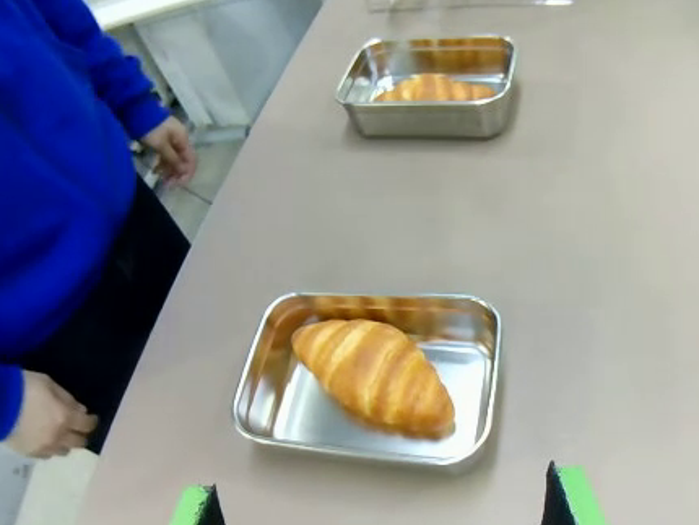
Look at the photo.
At what distance from the camera does the point at x=434, y=416 appear, in centimeters?
40.1 cm
At what distance from the camera does the table at x=664, y=327 appear, in centimeters?
41.2 cm
At what distance from the camera does the point at x=251, y=228 appear, in centimeters?
60.4 cm
At what distance from the camera does the point at x=239, y=127 appear, in centimeters?
229.1 cm
At what distance from the camera does the point at x=394, y=493 appear, in centimeters?
39.4 cm
At what distance from the camera does the point at x=260, y=283 appear, in centimeters?
55.3 cm
Given the point at x=150, y=44 and the point at x=62, y=478, return the one farther from the camera.
the point at x=150, y=44
The table at x=664, y=327 from the point at x=260, y=283, distance, in centimeters?
35.8 cm
